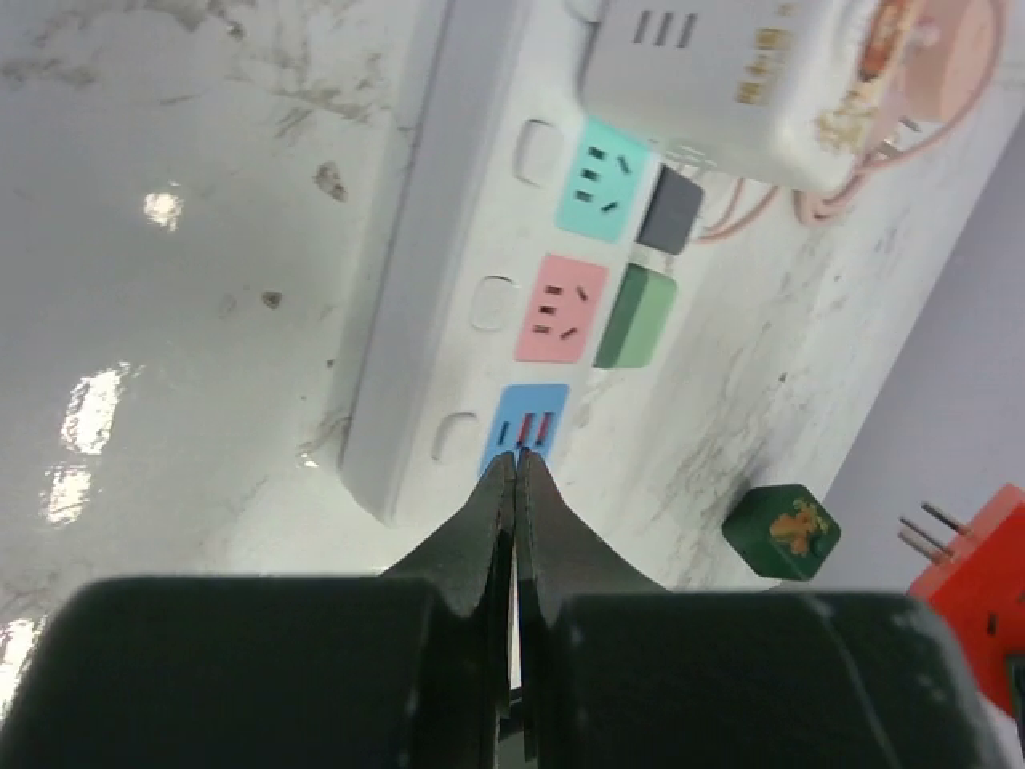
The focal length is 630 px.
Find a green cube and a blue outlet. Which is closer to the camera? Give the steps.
Green cube: pixel (780, 529), depth ~ 46.4 cm
Blue outlet: pixel (610, 164), depth ~ 18.8 cm
Comparison: 18.8 < 46.4
Answer: blue outlet
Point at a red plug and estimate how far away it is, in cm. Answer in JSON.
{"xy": [972, 583], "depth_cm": 20.2}
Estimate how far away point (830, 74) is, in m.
0.13
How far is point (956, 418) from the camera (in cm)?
74.1
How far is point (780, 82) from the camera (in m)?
0.13
